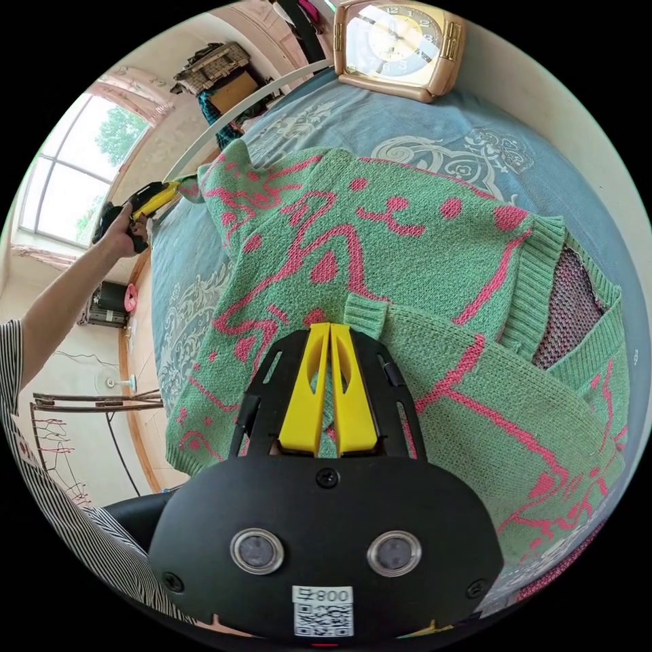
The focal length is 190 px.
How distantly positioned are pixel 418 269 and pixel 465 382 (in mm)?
97

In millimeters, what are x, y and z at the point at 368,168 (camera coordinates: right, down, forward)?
(44, -180, 163)

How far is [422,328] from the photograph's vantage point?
127mm

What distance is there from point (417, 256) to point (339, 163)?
0.149 metres

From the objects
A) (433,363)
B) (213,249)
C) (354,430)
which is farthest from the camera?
(213,249)

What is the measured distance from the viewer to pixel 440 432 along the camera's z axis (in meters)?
0.113

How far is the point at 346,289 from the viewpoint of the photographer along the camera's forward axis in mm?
167

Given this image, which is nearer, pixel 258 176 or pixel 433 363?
pixel 433 363

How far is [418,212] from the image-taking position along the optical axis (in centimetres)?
14.2

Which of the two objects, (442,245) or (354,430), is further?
(442,245)

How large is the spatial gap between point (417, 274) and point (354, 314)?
0.211 ft

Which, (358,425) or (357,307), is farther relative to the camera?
(357,307)

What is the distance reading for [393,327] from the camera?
0.137 meters

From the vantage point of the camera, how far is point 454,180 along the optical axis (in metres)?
0.127

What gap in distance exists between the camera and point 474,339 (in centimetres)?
10.9

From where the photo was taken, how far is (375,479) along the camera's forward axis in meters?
0.043

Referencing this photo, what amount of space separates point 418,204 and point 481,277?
0.281 feet

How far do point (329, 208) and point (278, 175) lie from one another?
0.145 m

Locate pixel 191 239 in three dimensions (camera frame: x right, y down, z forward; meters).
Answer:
(-0.317, -0.208, 0.341)

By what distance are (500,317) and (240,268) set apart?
251mm

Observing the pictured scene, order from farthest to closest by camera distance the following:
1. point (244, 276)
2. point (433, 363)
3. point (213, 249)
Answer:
point (213, 249) → point (244, 276) → point (433, 363)

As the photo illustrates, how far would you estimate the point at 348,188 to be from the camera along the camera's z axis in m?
0.172

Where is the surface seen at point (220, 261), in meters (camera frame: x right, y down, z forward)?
(-0.183, -0.115, 0.278)
